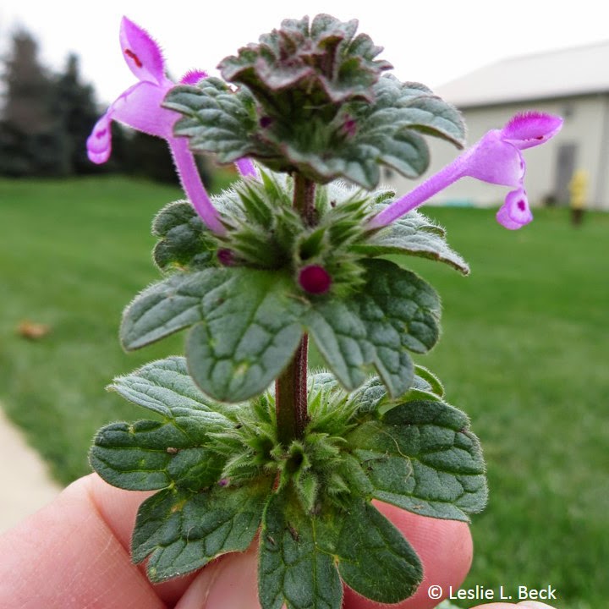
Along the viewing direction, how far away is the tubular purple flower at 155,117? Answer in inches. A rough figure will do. 3 in
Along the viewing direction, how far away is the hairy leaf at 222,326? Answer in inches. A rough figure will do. 3 in
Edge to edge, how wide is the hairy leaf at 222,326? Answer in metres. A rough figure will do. 0.01 m
